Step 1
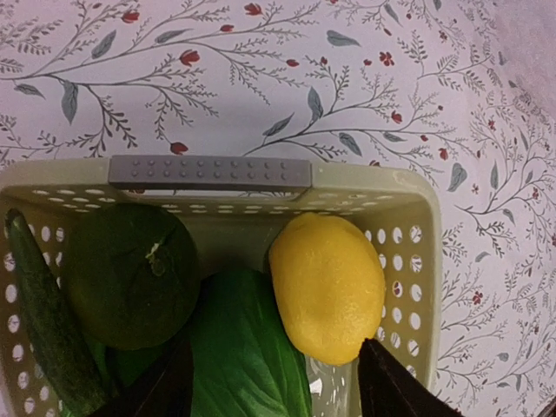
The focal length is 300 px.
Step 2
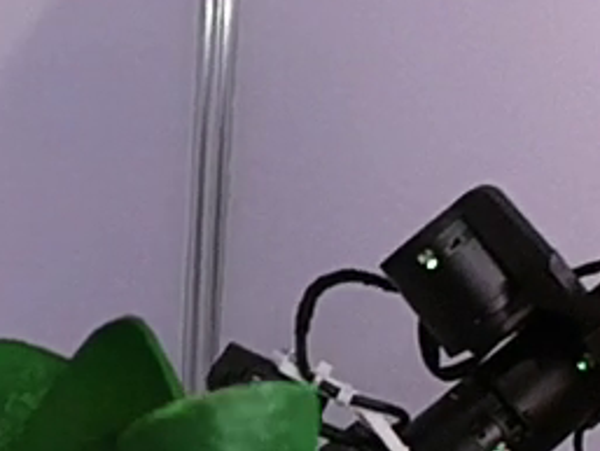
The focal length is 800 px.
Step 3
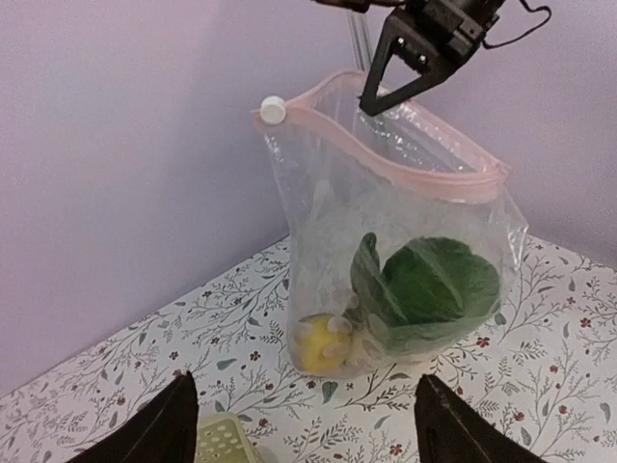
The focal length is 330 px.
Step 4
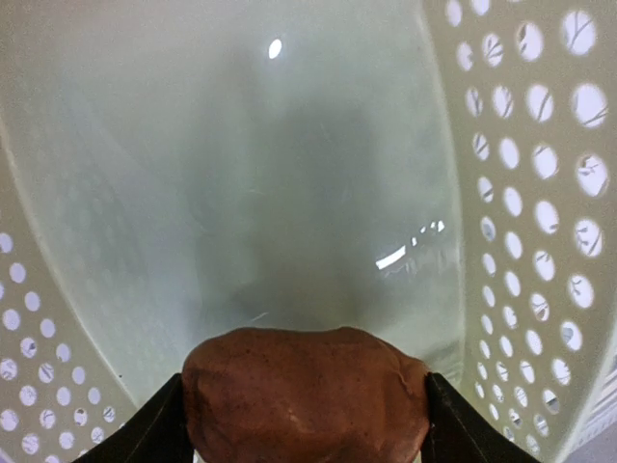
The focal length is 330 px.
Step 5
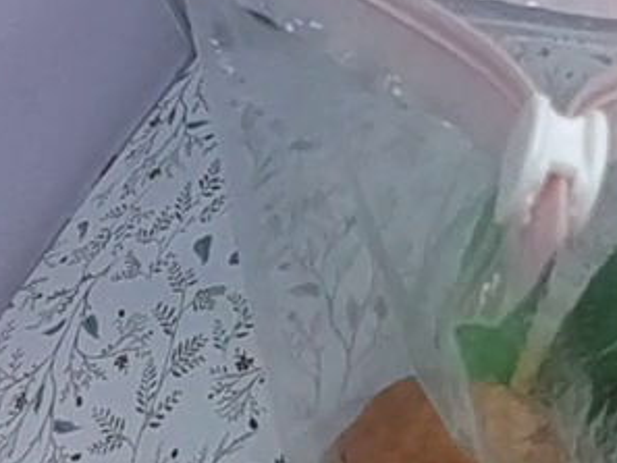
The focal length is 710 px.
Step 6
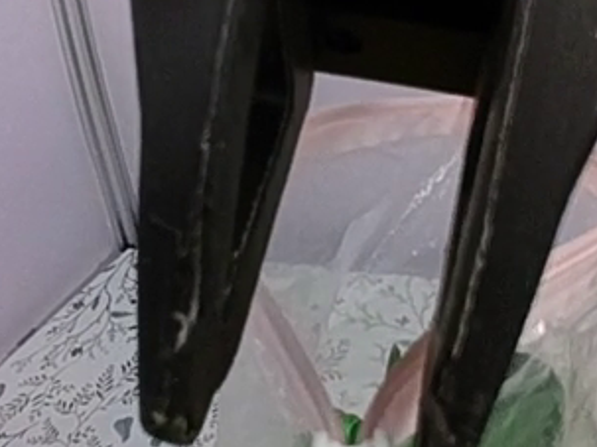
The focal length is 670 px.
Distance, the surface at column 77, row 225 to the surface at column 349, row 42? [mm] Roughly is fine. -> 755 mm
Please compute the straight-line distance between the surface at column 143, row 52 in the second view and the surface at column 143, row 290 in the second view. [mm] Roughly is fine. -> 254 mm
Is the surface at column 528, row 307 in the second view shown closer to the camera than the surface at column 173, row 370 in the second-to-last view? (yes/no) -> yes
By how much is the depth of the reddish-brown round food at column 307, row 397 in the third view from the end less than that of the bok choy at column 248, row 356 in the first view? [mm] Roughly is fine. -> 63 mm
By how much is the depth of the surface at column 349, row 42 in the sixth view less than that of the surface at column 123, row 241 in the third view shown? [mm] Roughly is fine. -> 403 mm
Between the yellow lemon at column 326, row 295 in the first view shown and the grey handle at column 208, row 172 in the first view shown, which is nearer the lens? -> the grey handle
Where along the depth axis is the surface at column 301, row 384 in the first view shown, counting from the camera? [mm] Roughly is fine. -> 146 mm
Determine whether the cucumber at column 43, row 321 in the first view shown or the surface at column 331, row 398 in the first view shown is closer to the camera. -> the cucumber at column 43, row 321 in the first view shown
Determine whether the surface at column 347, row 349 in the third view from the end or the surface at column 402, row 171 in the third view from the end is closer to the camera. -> the surface at column 347, row 349 in the third view from the end
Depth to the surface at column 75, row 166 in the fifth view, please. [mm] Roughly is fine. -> 742 mm
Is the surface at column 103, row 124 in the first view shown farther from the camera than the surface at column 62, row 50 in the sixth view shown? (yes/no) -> no
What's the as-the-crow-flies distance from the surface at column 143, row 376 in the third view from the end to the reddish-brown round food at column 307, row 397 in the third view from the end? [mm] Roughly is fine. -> 125 mm
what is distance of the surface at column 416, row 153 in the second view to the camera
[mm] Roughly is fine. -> 751 mm
